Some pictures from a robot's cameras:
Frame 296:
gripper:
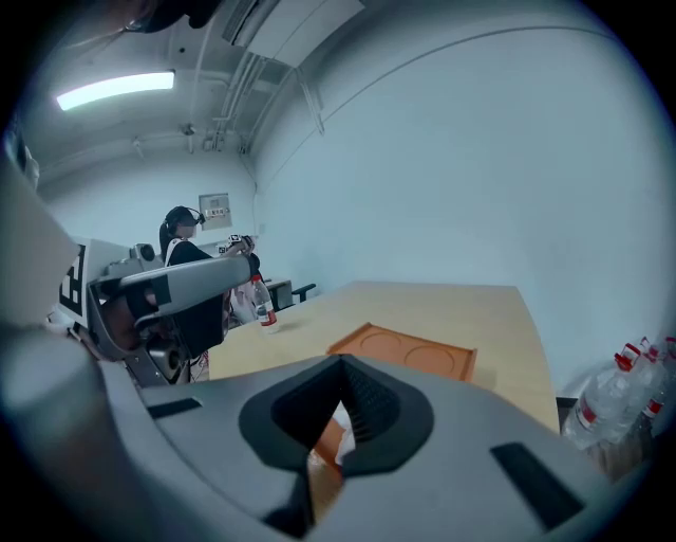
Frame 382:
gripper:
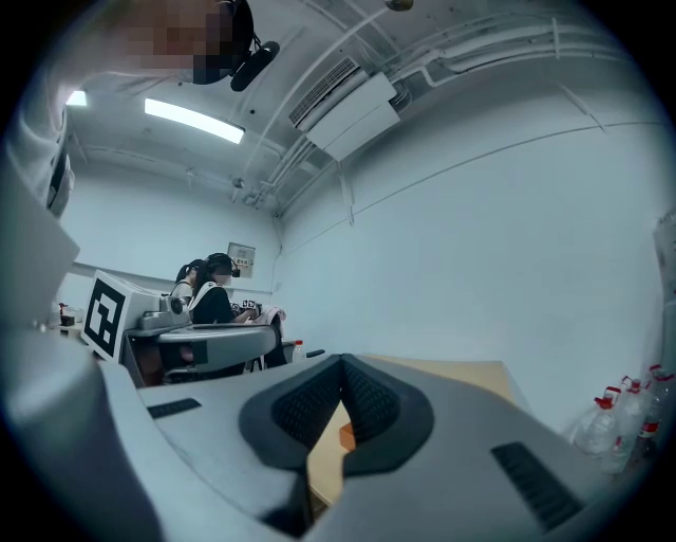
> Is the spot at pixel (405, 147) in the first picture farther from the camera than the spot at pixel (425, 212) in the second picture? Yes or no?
no
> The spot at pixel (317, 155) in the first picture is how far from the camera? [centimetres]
about 126.0cm
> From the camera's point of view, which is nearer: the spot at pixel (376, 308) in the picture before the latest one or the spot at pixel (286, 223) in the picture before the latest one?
the spot at pixel (376, 308) in the picture before the latest one
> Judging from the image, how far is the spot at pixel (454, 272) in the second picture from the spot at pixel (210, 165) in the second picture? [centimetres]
about 349.2cm
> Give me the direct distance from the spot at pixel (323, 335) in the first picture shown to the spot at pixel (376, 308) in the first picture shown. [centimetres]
about 27.0cm
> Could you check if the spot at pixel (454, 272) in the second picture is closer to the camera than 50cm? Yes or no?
no
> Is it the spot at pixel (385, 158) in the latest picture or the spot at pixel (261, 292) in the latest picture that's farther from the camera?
the spot at pixel (261, 292) in the latest picture
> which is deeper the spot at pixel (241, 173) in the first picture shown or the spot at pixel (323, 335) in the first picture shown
the spot at pixel (241, 173) in the first picture shown
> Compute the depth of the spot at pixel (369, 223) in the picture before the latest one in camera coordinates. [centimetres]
about 108.8cm
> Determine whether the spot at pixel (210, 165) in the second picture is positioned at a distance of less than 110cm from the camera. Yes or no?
no
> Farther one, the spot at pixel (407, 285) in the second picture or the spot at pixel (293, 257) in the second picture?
the spot at pixel (293, 257) in the second picture
